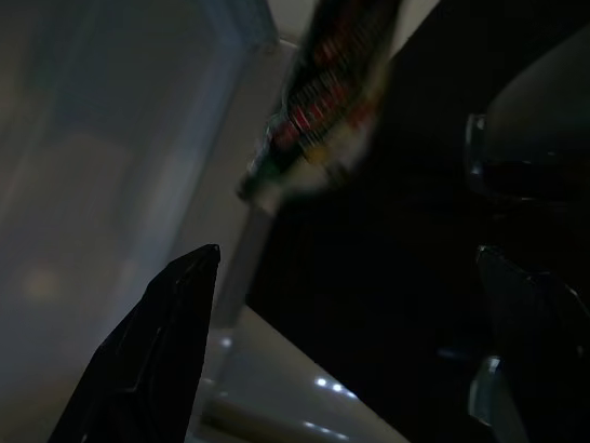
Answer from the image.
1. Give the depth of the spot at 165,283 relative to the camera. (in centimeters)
Roughly 9.0 cm
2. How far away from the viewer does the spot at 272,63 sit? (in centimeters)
Roughly 45.6 cm
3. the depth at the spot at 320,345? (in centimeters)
Roughly 71.0 cm
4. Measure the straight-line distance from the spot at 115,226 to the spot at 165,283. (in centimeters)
Roughly 31.4 cm
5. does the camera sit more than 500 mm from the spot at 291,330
Yes
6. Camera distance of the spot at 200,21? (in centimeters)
Roughly 39.9 cm
